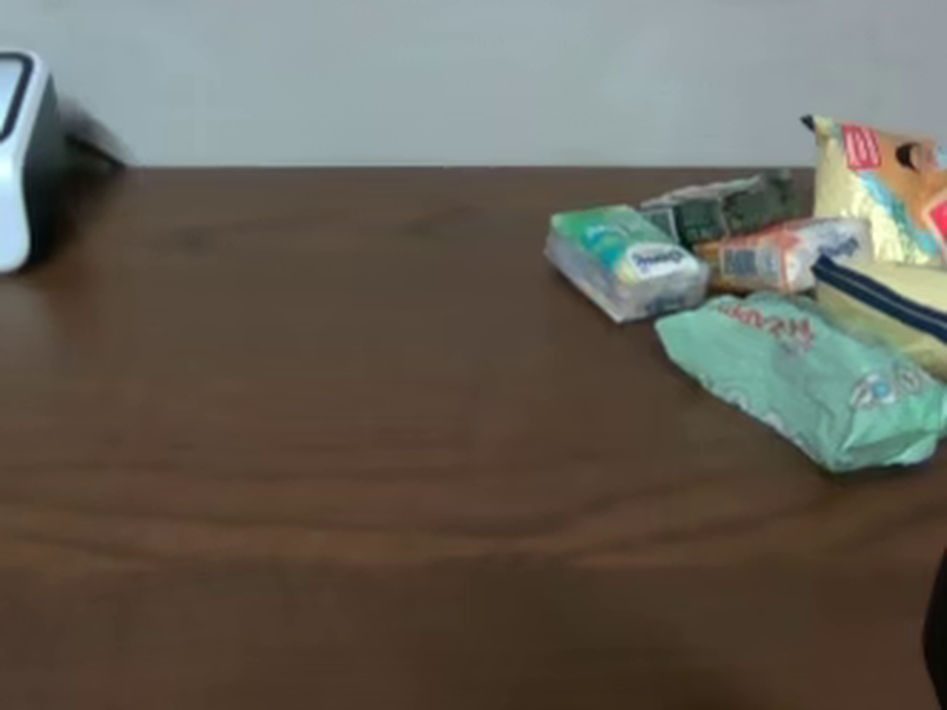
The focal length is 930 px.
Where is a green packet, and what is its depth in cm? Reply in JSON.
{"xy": [848, 399], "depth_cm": 34.6}
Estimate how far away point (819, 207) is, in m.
0.486
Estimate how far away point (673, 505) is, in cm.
34.7
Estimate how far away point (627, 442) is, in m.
0.378
